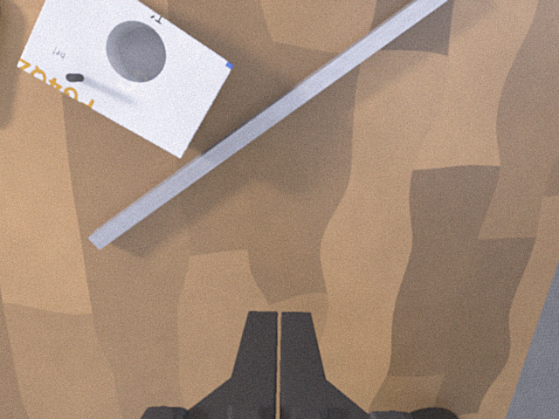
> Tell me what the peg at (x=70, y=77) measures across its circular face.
approximately 0.4 cm
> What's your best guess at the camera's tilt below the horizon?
approximately 69 degrees
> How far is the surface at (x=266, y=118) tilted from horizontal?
approximately 0 degrees
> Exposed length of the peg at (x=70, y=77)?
approximately 1.2 cm
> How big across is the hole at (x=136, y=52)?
approximately 2.9 cm
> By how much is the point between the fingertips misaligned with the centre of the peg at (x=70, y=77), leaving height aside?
approximately 10.3 cm
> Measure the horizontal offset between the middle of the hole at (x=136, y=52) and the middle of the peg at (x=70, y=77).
approximately 3.1 cm
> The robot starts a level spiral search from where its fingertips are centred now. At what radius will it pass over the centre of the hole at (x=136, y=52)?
approximately 9.2 cm
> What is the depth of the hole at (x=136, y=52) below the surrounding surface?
approximately 2.7 cm
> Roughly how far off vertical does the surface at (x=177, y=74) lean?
approximately 90 degrees
